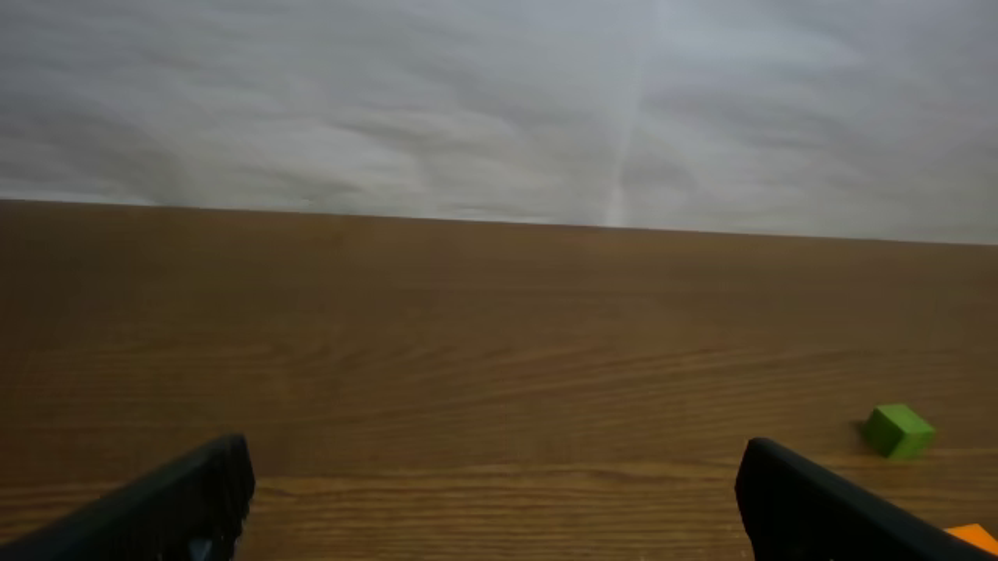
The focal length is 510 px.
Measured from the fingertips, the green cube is 389 mm away.
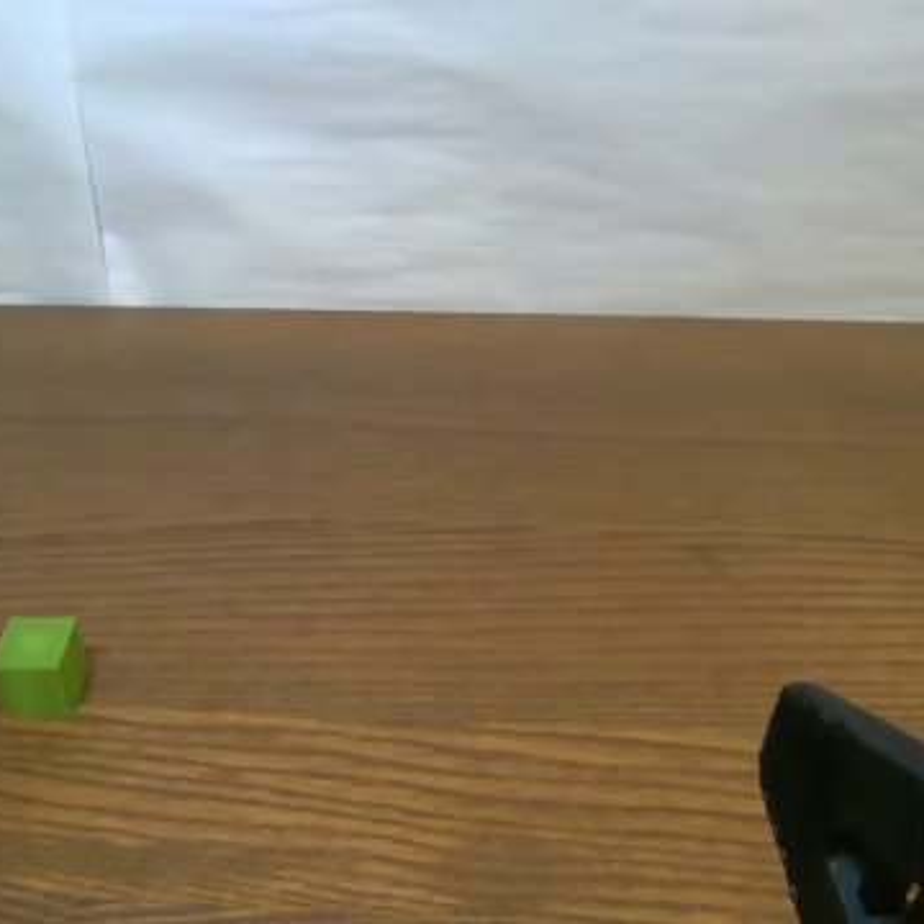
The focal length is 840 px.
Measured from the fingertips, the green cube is 240 mm away.
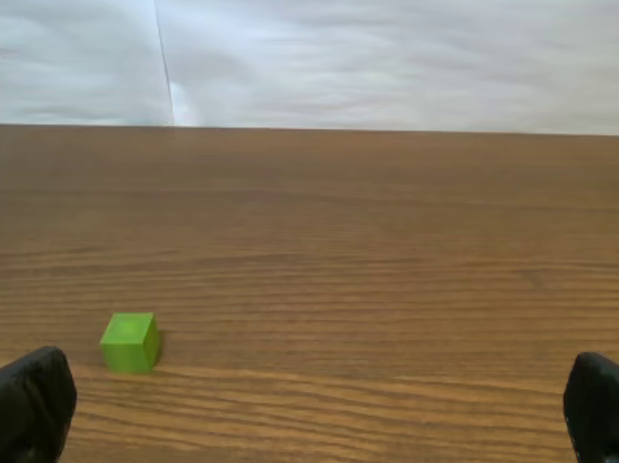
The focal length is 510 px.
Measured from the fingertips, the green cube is 240 mm away.
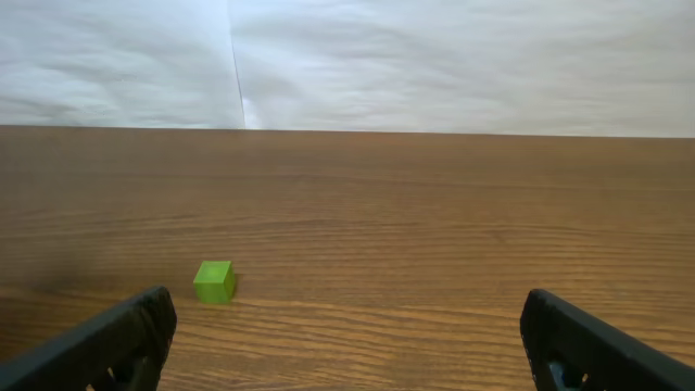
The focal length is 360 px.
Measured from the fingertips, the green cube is 240 mm away.
